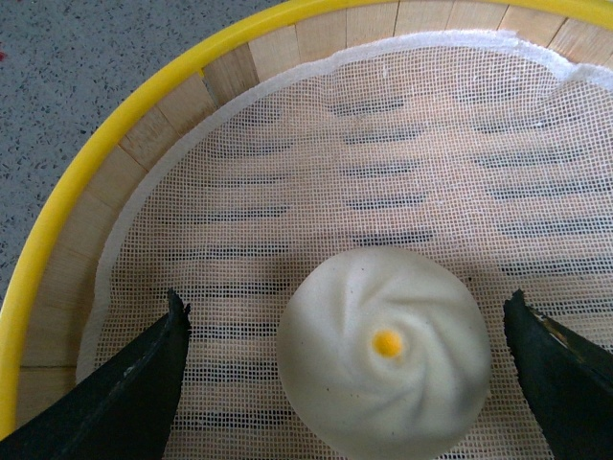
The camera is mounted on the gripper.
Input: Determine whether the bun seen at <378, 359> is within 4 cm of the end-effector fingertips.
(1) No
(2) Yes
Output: (2) Yes
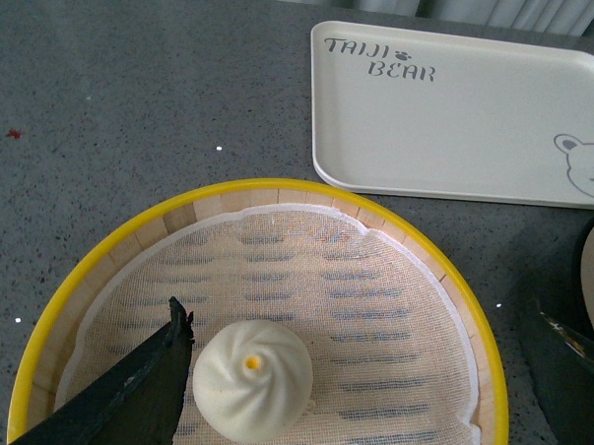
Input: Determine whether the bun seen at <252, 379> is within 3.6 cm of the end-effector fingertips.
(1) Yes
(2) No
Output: (2) No
